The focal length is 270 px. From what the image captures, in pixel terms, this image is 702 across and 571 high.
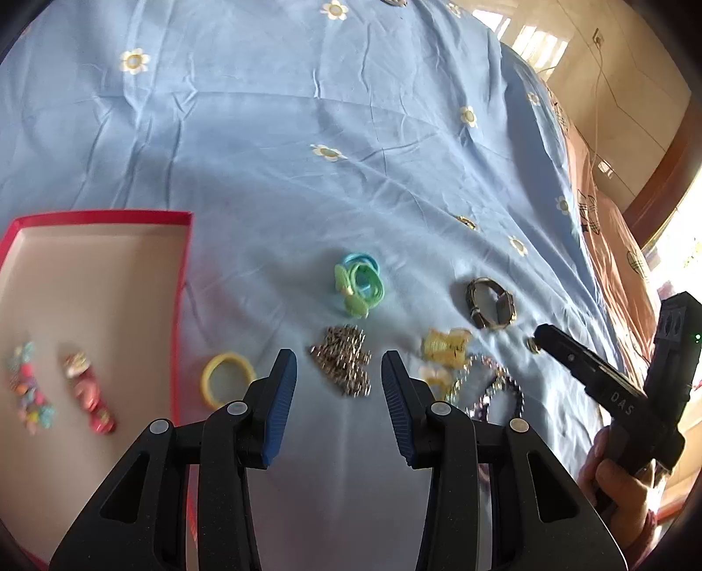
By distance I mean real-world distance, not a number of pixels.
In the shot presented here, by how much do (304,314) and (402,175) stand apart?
260 mm

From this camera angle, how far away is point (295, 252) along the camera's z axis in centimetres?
22.9

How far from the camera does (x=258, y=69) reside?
0.937 feet

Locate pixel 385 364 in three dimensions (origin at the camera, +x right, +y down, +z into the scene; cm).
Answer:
(2.0, 3.2, 11.1)

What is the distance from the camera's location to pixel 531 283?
0.30 metres

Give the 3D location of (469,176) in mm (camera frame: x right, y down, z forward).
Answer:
(245, -211, 431)

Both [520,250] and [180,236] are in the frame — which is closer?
[180,236]

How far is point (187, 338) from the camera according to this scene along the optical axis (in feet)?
0.53

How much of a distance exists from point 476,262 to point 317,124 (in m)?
0.29

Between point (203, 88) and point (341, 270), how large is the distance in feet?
1.09

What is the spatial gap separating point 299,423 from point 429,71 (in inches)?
22.39

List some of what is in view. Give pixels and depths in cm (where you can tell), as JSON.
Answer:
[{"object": "yellow clip", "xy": [445, 345], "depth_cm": 19.9}, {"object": "bronze bracelet", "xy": [489, 302]}, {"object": "tiled floor", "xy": [614, 66]}, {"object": "red-rimmed tray", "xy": [180, 281], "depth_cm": 15.0}, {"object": "yellow ring", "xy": [226, 382]}, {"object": "green-blue hair tie", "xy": [360, 281]}]

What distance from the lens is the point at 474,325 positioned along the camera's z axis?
0.801 feet

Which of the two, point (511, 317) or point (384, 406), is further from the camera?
point (511, 317)

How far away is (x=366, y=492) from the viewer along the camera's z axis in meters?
0.13

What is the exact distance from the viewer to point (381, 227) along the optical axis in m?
0.26

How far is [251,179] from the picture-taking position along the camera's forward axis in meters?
0.25

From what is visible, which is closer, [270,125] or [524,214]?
[270,125]
